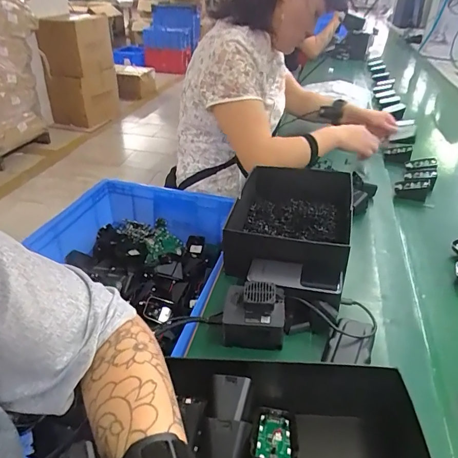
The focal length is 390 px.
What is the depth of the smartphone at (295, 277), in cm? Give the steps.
Edge pixels: (248, 269), (342, 283)
Physical size across the view ≈ 13.3 cm
Size in pixels = √((342 - 248)² + (283 - 269)²) = 95 px
Distance = focal length · physical size / size in pixels = 390 · 13.3 / 95 = 54.6 cm
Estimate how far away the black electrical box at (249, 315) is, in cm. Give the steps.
Edge pixels: (253, 281), (253, 348)
Physical size across the view ≈ 8.8 cm
Size in pixels = 348 - 281 = 67 px
Distance = focal length · physical size / size in pixels = 390 · 8.8 / 67 = 51.2 cm
